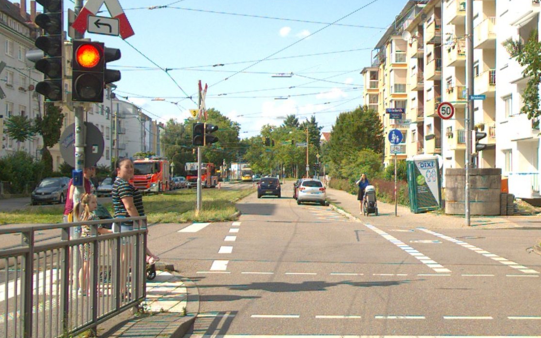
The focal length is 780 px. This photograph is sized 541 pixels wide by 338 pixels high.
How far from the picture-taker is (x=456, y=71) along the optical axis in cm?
5329

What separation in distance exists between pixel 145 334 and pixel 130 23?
4940mm

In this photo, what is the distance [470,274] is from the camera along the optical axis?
12.0 metres

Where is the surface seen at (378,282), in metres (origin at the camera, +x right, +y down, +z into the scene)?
(1.54, 1.55, 11.02)

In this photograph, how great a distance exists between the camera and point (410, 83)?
72738 mm

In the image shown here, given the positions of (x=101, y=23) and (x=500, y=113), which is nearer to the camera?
(x=101, y=23)

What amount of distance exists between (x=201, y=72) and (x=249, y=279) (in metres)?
16.1

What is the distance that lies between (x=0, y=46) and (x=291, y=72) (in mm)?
30613

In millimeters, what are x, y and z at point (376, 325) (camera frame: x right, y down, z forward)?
(1083, 1521, 7863)

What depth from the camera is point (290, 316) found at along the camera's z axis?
840 cm

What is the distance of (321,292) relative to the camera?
33.2ft

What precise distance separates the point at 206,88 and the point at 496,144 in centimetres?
2073

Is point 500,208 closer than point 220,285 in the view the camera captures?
No

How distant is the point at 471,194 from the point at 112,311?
2350 centimetres

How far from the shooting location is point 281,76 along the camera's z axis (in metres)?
53.9

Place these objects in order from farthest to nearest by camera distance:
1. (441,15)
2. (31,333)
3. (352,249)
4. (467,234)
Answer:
1. (441,15)
2. (467,234)
3. (352,249)
4. (31,333)

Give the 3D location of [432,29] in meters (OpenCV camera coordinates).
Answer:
(12.20, -10.09, 58.00)

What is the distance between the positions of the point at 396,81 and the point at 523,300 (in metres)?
66.6

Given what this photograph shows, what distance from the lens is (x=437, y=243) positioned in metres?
17.9

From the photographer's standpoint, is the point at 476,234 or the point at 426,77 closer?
the point at 476,234

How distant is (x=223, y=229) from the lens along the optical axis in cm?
2288

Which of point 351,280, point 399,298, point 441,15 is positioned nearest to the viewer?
point 399,298

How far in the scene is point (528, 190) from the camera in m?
35.2
